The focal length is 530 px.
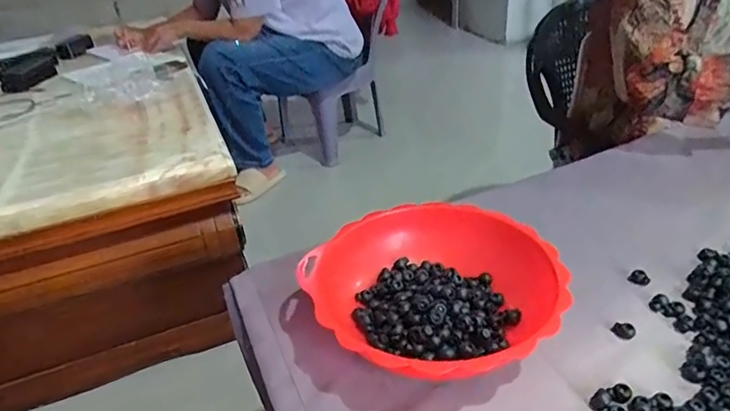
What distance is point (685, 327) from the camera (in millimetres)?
526

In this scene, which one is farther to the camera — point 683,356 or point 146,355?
point 146,355

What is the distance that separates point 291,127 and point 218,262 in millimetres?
1390

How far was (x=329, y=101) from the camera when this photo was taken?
2014 mm

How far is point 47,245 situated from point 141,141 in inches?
12.38

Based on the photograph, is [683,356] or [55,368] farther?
[55,368]

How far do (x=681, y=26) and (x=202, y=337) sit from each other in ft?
3.89

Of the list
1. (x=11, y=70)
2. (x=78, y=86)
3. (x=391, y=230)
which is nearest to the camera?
(x=391, y=230)

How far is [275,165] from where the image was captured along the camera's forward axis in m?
2.09

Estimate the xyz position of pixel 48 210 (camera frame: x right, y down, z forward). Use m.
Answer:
(-0.593, 0.009, 0.985)

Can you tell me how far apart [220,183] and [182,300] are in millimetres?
325

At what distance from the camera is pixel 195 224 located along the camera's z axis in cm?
111.5

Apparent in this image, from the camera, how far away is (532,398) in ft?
1.54

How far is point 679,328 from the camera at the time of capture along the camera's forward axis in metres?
0.53

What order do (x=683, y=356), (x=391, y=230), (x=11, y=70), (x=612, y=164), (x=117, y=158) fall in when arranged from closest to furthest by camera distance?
1. (x=683, y=356)
2. (x=391, y=230)
3. (x=612, y=164)
4. (x=117, y=158)
5. (x=11, y=70)

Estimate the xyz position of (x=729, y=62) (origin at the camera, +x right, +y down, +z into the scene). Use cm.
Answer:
(52.6, -20.7, 75.8)

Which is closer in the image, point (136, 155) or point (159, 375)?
point (136, 155)

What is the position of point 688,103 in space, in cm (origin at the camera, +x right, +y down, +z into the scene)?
(48.4, -15.3, 78.5)

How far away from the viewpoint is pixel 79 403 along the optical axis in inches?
47.90

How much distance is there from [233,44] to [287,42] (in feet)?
0.59

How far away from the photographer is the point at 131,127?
1.28 meters

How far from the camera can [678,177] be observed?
30.69 inches

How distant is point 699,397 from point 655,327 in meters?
0.09
